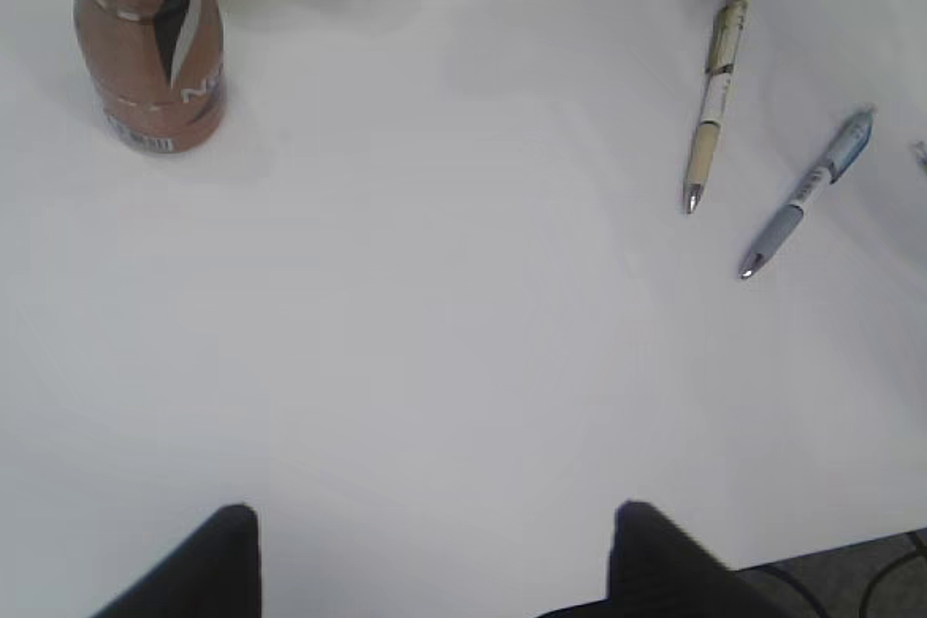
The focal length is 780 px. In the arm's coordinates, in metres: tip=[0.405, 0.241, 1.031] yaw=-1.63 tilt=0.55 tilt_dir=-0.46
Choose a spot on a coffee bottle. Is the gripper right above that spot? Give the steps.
Coffee bottle: pixel (152, 72)
Spot straight below the gripper: (302, 489)
Offset right in the image ≈ -0.068 m
Offset up in the image ≈ 0.163 m
Image right, in the arm's axes = (cos(yaw), sin(yaw)) = (cos(-1.63), sin(-1.63)) = (-0.059, -0.998)
Image up, in the arm's axes = (-sin(yaw), cos(yaw)) = (0.998, -0.059)
Move = offset right · image right + offset up · image up = -0.068 · (-0.059, -0.998) + 0.163 · (0.998, -0.059) = (0.167, 0.058) m
Goal = tip + move = (0.405, 0.241) + (0.167, 0.058) = (0.572, 0.299) m
Distance to move = √(0.167² + 0.058²) = 0.177 m
Lined up (within 0.02 m)? 0.177 ≥ 0.02, so no
